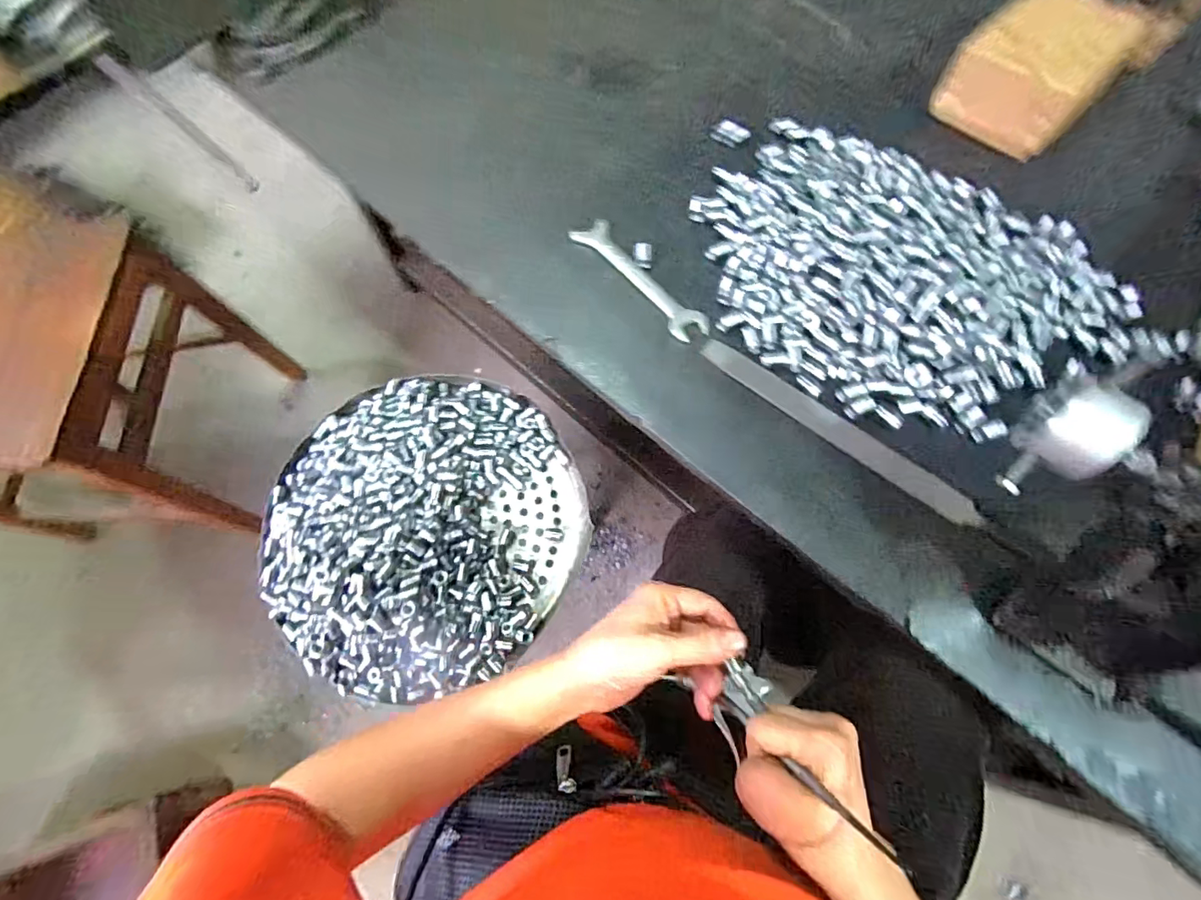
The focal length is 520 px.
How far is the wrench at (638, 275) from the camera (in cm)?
50.9
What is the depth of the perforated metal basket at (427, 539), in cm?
61.7
